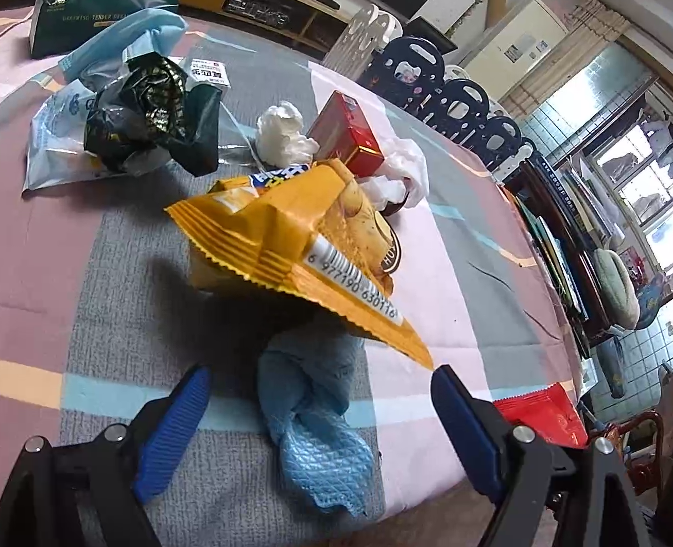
Input: distance from the red box at <346, 135> to the surface at <262, 139>, in centimeters?
Output: 5.7 centimetres
Input: Find a light blue bag. Give the pixel, then the depth in centimeters.
Output: <72, 124>, 11.2 centimetres
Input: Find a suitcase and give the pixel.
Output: I don't see a suitcase.
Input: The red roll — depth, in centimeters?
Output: I can't answer that: there isn't a red roll in the photo.
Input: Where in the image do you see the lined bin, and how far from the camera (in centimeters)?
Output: I don't see a lined bin.
Input: Where in the image do you see a blue cloth, and how far from the camera (in centimeters)?
Output: <315, 407>, 11.9 centimetres
